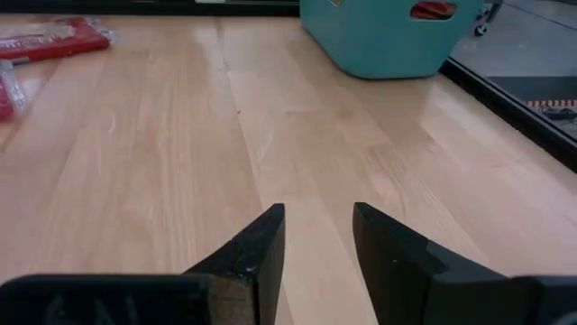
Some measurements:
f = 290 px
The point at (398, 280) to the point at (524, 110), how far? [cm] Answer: Roughly 35.5 cm in a straight line.
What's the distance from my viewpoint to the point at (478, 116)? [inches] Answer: 13.3 in, roughly.
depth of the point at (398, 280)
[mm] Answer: The point at (398, 280) sits about 70 mm away.
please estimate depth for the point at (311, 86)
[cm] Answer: The camera is 35.0 cm from the point at (311, 86).
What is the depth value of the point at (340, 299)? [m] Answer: It's roughly 0.169 m from the lens.
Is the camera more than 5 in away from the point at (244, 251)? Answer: No.
